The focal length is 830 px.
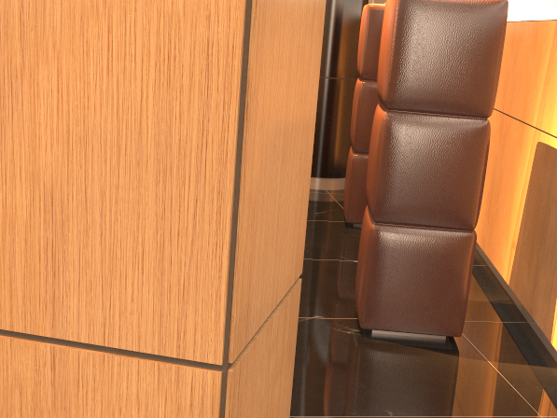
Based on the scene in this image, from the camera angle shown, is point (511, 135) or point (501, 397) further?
point (511, 135)

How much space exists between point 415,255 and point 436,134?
0.53 m

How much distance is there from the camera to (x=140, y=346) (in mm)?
953

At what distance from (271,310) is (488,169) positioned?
412 centimetres

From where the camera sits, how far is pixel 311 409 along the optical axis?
2.93 meters

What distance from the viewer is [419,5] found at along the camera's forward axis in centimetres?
335

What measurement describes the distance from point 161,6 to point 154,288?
0.31 m

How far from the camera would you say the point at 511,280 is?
13.8 feet

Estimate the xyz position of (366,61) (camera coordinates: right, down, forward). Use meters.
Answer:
(0.58, -0.97, 5.45)

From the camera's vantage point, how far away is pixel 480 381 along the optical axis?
3.28m

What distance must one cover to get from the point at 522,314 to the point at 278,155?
3392 mm

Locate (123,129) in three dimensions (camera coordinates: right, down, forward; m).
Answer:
(-0.17, -0.09, 0.91)

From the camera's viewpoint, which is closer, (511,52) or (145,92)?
(145,92)

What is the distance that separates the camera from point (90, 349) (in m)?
0.97

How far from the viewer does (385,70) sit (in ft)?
11.3

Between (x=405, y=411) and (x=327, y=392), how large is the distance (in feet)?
0.99

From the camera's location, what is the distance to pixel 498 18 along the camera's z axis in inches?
132

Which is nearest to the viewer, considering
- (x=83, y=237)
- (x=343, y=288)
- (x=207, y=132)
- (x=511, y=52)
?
(x=207, y=132)

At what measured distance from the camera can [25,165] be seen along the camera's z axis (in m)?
0.94

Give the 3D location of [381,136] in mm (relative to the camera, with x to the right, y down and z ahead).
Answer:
(433, -304, 3487)

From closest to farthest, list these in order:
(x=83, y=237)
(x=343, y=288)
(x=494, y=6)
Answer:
(x=83, y=237), (x=494, y=6), (x=343, y=288)

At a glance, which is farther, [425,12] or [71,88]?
[425,12]

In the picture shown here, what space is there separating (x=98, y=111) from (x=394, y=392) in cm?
244
